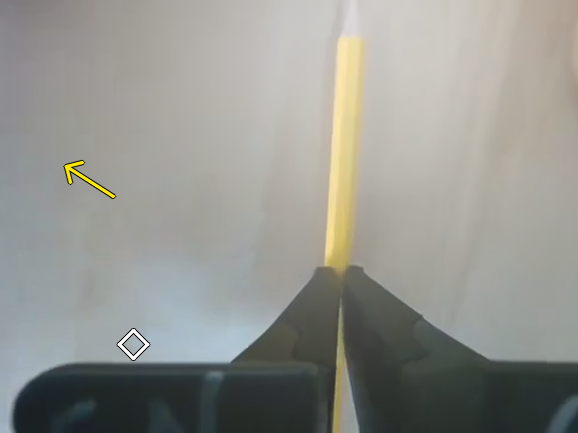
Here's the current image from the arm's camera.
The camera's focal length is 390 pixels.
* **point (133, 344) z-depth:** 11.3 centimeters
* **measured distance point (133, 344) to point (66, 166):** 5.2 centimeters
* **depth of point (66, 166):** 10.4 centimeters
